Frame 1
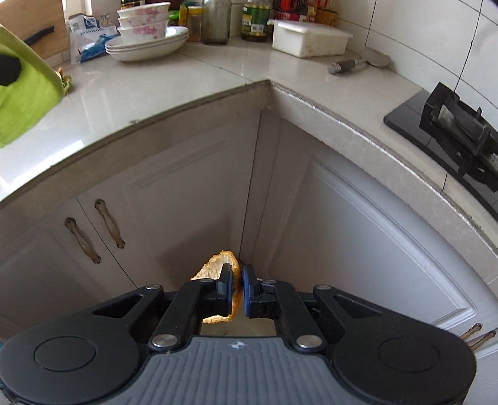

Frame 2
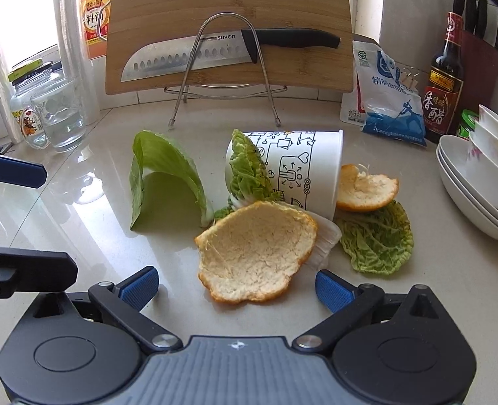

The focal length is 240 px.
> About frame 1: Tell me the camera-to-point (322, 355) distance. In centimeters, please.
about 5.1 centimetres
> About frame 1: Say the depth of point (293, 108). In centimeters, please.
about 35.0 centimetres
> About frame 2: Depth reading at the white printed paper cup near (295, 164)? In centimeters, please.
about 15.8 centimetres
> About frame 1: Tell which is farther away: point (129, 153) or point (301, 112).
point (301, 112)
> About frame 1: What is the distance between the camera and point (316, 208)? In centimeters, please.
about 49.3 centimetres
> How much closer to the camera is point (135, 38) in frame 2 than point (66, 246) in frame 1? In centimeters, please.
6.9 centimetres
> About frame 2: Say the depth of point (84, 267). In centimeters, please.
about 15.2 centimetres
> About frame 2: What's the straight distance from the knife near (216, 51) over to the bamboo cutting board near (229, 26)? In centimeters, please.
about 4.2 centimetres
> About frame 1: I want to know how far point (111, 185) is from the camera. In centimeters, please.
about 33.6 centimetres
